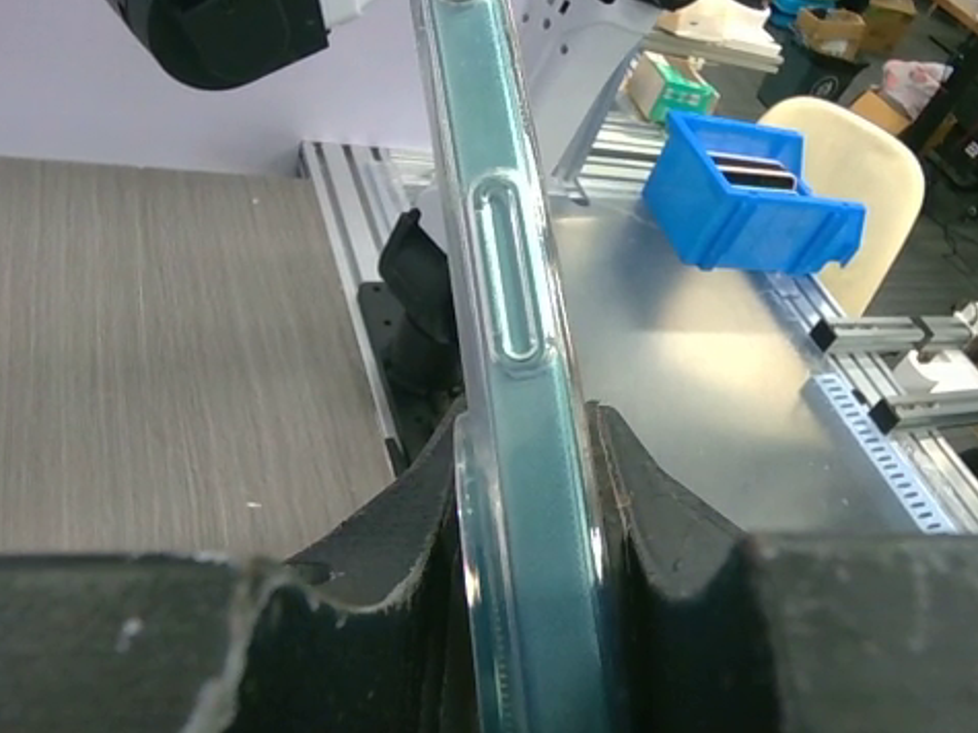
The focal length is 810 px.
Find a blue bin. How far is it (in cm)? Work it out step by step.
Position in the image: (719, 225)
Opposite edges: (646, 184), (864, 215)
Apparent size = √((864 - 646)² + (215 - 184)²) = 220 px
Physical size ≈ 24.9 cm
Distance = focal length · physical size / apparent size = 810 · 24.9 / 220 = 91.7 cm
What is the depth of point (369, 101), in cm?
80.9
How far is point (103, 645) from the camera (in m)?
0.03
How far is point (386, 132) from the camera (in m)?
0.84
